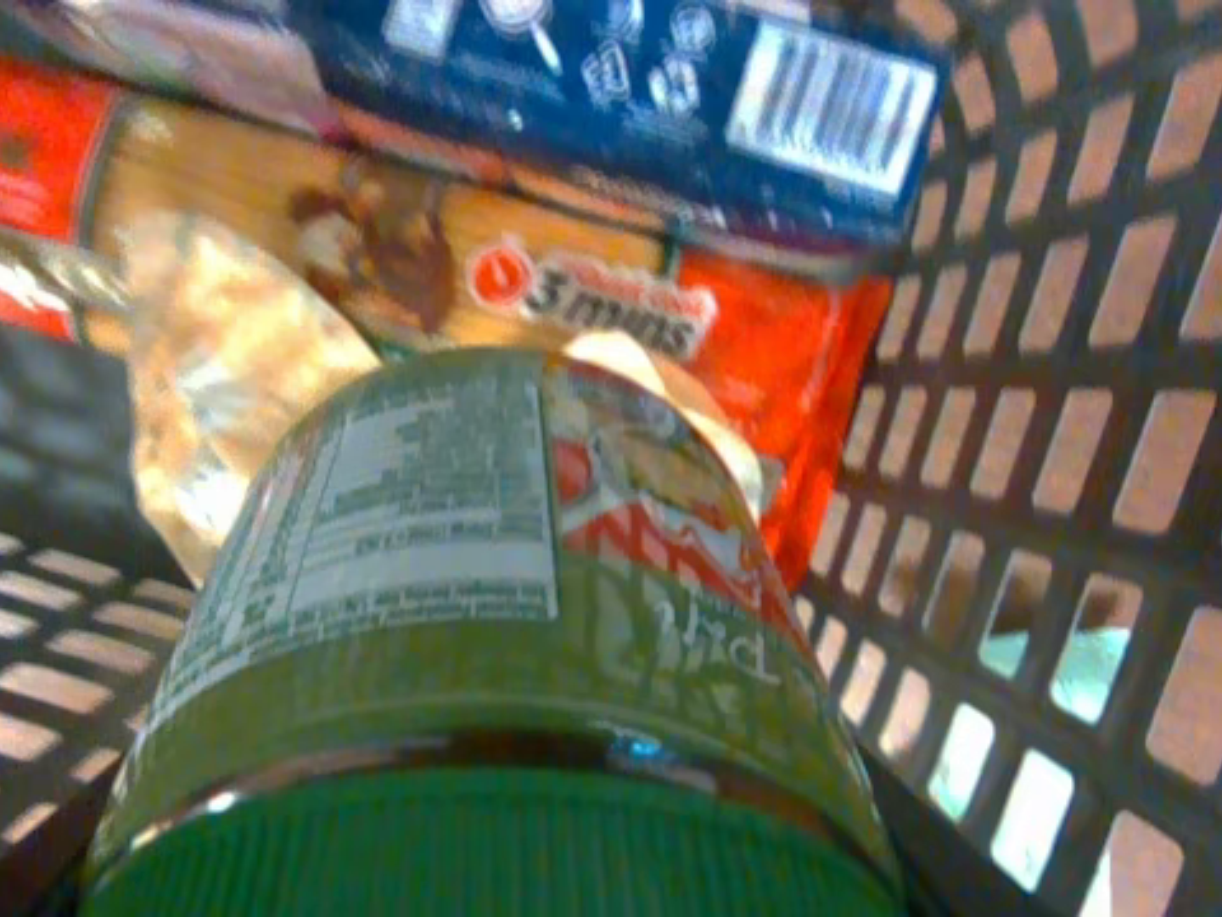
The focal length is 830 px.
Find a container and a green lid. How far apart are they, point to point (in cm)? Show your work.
Container: at (487, 704), depth ~ 5.7 cm
Green lid: at (418, 841), depth ~ 5.3 cm
Offset in the image plane ~ 0.9 cm
Depth offset = 5.7 - 5.3 = 0.4 cm
Straight-line distance = sqrt(offset in the image plane**2 + depth offset**2) = sqrt(0.9**2 + 0.4**2) = 1.0 cm
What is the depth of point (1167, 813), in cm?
13.1
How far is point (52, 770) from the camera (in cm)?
18.1
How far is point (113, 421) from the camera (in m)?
0.30
